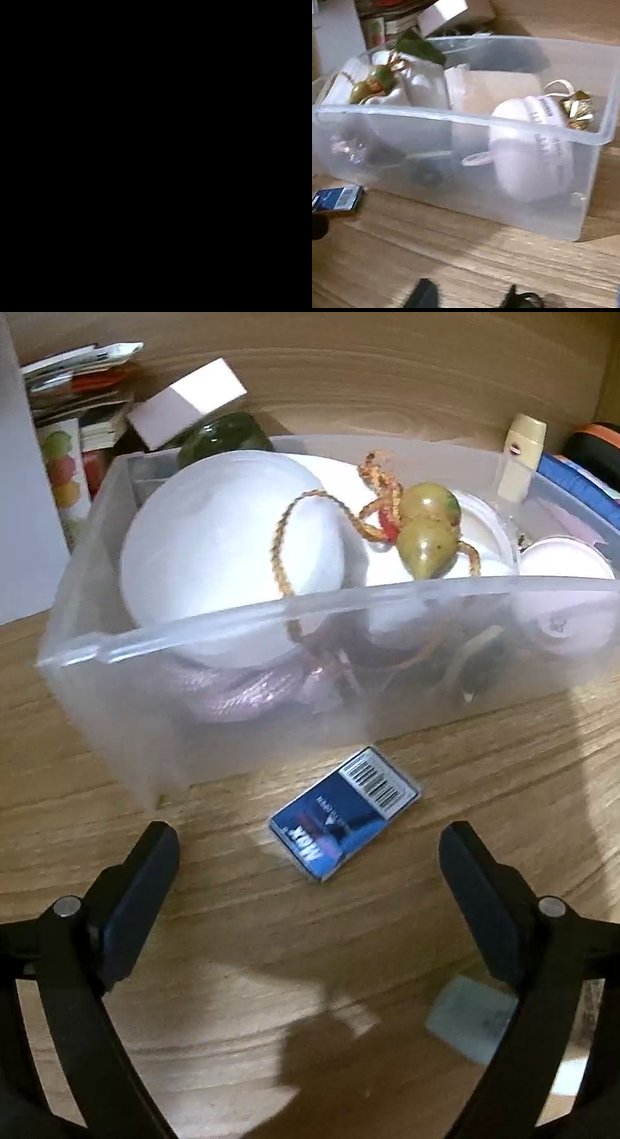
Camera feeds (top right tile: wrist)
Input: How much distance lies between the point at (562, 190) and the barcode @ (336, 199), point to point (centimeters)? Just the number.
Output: 17.0
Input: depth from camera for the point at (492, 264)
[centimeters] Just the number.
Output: 15.2
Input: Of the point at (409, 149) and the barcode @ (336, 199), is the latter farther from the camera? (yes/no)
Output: yes
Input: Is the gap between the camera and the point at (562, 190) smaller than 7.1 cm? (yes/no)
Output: no
